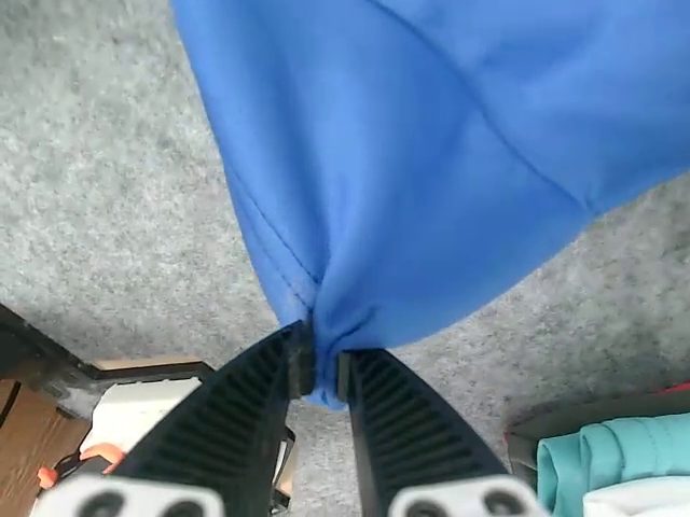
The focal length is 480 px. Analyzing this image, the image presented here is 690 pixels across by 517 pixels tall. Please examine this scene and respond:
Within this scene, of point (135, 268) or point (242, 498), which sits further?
point (135, 268)

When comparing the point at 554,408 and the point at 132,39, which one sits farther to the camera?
the point at 554,408

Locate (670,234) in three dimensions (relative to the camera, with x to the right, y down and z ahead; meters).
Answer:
(0.117, -0.009, 0.182)

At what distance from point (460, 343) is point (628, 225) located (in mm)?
84

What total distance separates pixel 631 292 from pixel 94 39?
22.0 cm

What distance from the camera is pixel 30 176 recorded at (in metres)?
0.194

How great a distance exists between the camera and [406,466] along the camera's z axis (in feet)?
0.278

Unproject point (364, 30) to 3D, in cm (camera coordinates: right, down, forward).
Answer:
(0.3, -6.7, 14.2)

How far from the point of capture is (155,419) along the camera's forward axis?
0.798ft

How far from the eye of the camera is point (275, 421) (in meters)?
0.103

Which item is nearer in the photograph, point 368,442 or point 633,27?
point 368,442

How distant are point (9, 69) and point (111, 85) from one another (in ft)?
0.123

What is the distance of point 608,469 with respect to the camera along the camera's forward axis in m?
0.184

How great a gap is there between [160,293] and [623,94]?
0.196 metres

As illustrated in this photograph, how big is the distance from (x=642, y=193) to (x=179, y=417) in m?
0.166

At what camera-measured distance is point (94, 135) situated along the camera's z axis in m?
0.182

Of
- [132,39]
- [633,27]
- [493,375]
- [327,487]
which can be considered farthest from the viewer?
[327,487]

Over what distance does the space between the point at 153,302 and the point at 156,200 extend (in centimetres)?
5.4

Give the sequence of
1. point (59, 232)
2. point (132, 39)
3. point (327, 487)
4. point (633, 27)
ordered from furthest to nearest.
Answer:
point (327, 487) > point (59, 232) > point (132, 39) > point (633, 27)

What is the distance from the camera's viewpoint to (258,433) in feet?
0.303

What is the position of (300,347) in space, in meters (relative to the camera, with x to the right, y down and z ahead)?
(-0.014, 0.022, 0.123)

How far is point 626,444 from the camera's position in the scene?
0.591ft

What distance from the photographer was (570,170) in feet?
0.524
